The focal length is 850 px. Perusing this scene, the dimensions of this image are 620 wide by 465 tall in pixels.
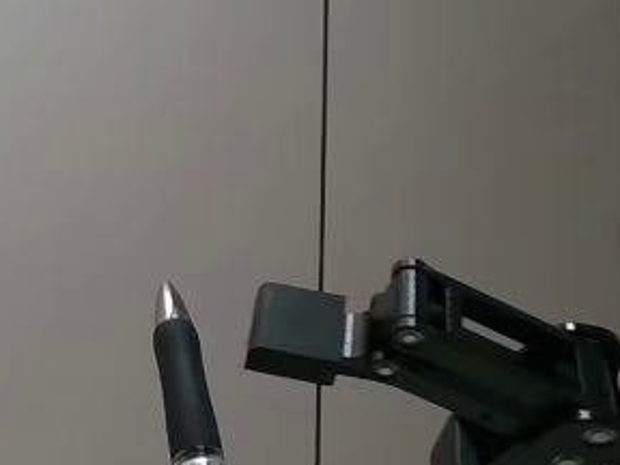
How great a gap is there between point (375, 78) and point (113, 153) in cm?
20.5

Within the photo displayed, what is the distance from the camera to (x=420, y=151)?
0.589 meters

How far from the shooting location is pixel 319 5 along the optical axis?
51.4cm

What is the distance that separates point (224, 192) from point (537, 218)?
322mm

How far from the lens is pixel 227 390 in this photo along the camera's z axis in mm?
469

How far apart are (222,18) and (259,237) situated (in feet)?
0.403

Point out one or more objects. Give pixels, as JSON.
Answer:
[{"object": "pen", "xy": [190, 416]}]

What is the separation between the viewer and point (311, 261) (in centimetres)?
51.6

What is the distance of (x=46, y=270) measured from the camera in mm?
387

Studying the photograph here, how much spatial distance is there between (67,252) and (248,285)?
0.119 meters

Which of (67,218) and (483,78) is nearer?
(67,218)

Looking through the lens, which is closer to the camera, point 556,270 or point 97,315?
point 97,315

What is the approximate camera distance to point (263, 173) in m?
0.487

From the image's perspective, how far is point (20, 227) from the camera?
0.377 meters

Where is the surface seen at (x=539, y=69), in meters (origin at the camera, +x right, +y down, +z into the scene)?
(0.174, -0.125, 0.691)

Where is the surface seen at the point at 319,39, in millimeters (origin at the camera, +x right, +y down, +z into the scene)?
(4, -114, 515)

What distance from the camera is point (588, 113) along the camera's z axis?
2.458 feet

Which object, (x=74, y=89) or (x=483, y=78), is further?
(x=483, y=78)
